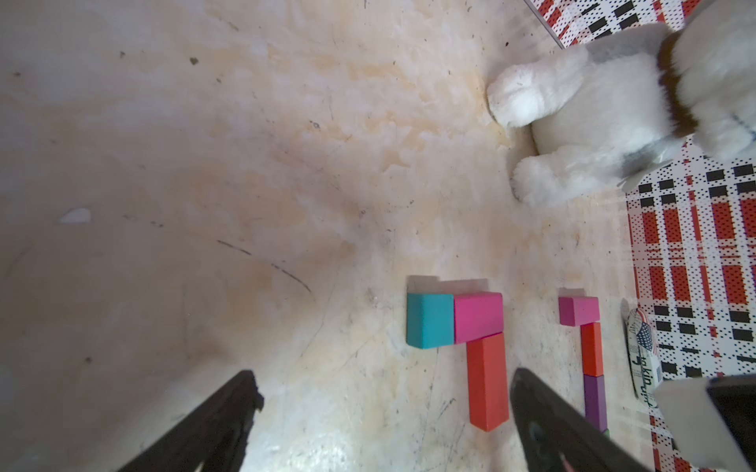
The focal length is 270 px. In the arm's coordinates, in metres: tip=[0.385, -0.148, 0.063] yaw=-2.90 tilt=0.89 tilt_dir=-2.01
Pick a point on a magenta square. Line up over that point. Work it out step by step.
Magenta square: pixel (478, 308)
Going straight down, the gripper lands at: (322, 356)
Error right in the image ≈ 0.114 m
Error up in the image ≈ 0.017 m
Image right, in the arm's axes = (cos(yaw), sin(yaw)) = (cos(-2.90), sin(-2.90)) = (-0.971, -0.239)
Image up, in the arm's axes = (-sin(yaw), cos(yaw)) = (0.239, -0.971)
Move = error right · image right + error up · image up = 0.114 · (-0.971, -0.239) + 0.017 · (0.239, -0.971) = (-0.107, -0.044) m
Target = tip + move = (0.385, -0.148) + (-0.107, -0.044) = (0.278, -0.192) m
Length of the move = √((-0.107)² + (-0.044)²) = 0.116 m
Already lined up (within 0.02 m)? 0.116 ≥ 0.02, so no
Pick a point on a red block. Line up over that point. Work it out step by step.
Red block: pixel (486, 359)
Going straight down, the gripper lands at: (322, 356)
Error right in the image ≈ 0.124 m
Error up in the image ≈ -0.017 m
Image right, in the arm's axes = (cos(yaw), sin(yaw)) = (cos(-2.90), sin(-2.90)) = (-0.971, -0.239)
Image up, in the arm's axes = (-sin(yaw), cos(yaw)) = (0.239, -0.971)
Move = error right · image right + error up · image up = 0.124 · (-0.971, -0.239) + (-0.017) · (0.239, -0.971) = (-0.124, -0.013) m
Target = tip + move = (0.385, -0.148) + (-0.124, -0.013) = (0.261, -0.161) m
Length of the move = √((-0.124)² + (-0.013)²) = 0.125 m
Already lined up (within 0.02 m)? 0.125 ≥ 0.02, so no
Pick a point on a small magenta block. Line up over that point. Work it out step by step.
Small magenta block: pixel (579, 308)
Going straight down, the gripper lands at: (322, 356)
Error right in the image ≈ 0.310 m
Error up in the image ≈ 0.007 m
Image right, in the arm's axes = (cos(yaw), sin(yaw)) = (cos(-2.90), sin(-2.90)) = (-0.971, -0.239)
Image up, in the arm's axes = (-sin(yaw), cos(yaw)) = (0.239, -0.971)
Move = error right · image right + error up · image up = 0.310 · (-0.971, -0.239) + 0.007 · (0.239, -0.971) = (-0.299, -0.081) m
Target = tip + move = (0.385, -0.148) + (-0.299, -0.081) = (0.086, -0.229) m
Length of the move = √((-0.299)² + (-0.081)²) = 0.310 m
Already lined up (within 0.02 m)? 0.310 ≥ 0.02, so no
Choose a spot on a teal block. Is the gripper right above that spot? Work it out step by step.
Teal block: pixel (429, 307)
Going straight down, the gripper lands at: (322, 356)
Error right in the image ≈ 0.063 m
Error up in the image ≈ 0.021 m
Image right, in the arm's axes = (cos(yaw), sin(yaw)) = (cos(-2.90), sin(-2.90)) = (-0.971, -0.239)
Image up, in the arm's axes = (-sin(yaw), cos(yaw)) = (0.239, -0.971)
Move = error right · image right + error up · image up = 0.063 · (-0.971, -0.239) + 0.021 · (0.239, -0.971) = (-0.056, -0.035) m
Target = tip + move = (0.385, -0.148) + (-0.056, -0.035) = (0.329, -0.183) m
Length of the move = √((-0.056)² + (-0.035)²) = 0.066 m
Lined up (within 0.02 m)? 0.066 ≥ 0.02, so no
